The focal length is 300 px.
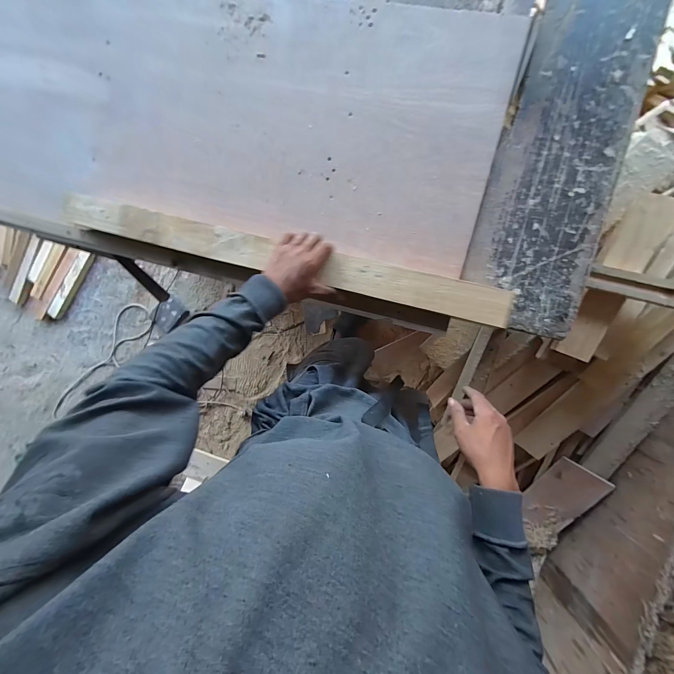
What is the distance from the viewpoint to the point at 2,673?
11.2 cm

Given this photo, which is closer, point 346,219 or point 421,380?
point 346,219

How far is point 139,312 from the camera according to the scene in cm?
164.7

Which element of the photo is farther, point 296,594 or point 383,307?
point 383,307

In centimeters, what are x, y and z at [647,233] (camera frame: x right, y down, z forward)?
(83.6, -27.9, 81.6)

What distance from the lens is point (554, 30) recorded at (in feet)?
1.67

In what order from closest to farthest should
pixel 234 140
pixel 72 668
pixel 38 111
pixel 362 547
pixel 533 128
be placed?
pixel 72 668, pixel 362 547, pixel 533 128, pixel 234 140, pixel 38 111

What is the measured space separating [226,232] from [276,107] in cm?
25.6

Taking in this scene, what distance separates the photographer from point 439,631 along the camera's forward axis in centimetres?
17.0

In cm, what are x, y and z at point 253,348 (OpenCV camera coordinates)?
(-42.1, 5.9, 152.7)

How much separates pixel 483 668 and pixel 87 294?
215.2cm

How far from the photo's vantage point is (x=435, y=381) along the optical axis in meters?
1.28

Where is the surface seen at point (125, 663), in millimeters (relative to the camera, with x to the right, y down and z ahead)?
(-88, 136, 126)

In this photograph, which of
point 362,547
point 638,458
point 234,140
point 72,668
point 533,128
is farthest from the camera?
point 638,458

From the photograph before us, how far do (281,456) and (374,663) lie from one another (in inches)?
5.47

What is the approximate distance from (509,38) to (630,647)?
1725 mm

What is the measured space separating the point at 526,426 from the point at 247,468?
3.983 feet

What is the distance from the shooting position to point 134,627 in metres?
0.14

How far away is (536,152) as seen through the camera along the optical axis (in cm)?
52.1

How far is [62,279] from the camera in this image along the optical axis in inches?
64.81

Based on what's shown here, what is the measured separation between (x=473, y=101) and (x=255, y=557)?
26.38 inches

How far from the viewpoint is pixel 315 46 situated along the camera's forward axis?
1.850ft

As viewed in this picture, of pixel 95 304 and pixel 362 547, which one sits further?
pixel 95 304
